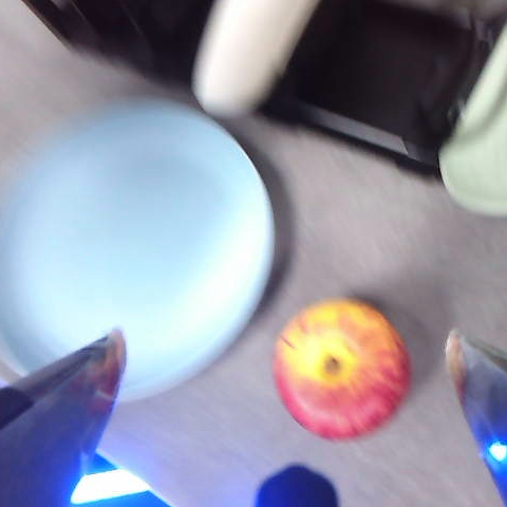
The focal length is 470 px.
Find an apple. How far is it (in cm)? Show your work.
Position in the image: (343, 365)
Edge pixels: (310, 307), (371, 430)
Size in the image = √((371 - 310)² + (430 - 307)²) = 137 px
Actual size ≈ 6.5 cm
Depth = focal length · actual size / size in the image = 470 · 6.5 / 137 = 22.3 cm
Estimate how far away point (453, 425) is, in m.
0.088
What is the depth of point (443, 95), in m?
0.299
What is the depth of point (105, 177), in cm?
34.5
